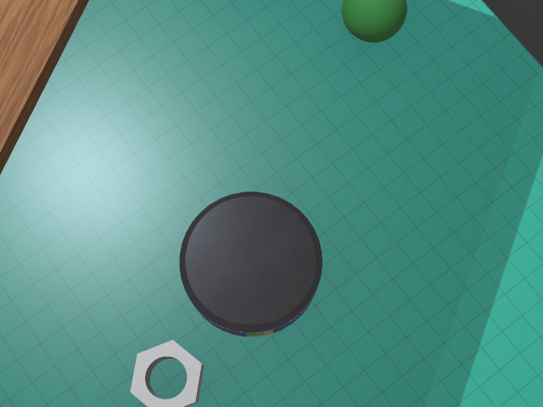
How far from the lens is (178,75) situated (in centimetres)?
53.7

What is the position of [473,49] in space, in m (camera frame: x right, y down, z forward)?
(0.137, -0.105, 0.543)

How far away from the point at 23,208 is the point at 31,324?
0.075 meters

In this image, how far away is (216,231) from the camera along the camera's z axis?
475 mm

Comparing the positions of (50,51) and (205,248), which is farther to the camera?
(50,51)

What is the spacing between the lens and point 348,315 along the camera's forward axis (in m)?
0.497

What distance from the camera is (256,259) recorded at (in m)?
0.470

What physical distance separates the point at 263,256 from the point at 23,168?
0.173 meters

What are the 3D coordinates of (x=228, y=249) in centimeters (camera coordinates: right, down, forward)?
(-2.5, 2.7, 47.2)

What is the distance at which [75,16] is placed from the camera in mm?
540

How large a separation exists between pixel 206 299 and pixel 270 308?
0.037 metres

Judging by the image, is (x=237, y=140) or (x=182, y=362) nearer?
(x=182, y=362)

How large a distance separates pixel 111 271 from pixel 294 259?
119 millimetres

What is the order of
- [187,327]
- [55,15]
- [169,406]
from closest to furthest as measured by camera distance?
[169,406] < [187,327] < [55,15]

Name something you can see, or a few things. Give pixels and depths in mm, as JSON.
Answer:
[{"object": "nut", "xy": [149, 363], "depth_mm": 469}]

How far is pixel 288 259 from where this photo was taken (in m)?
0.471

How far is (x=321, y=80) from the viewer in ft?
1.762

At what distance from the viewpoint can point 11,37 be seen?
0.527 metres
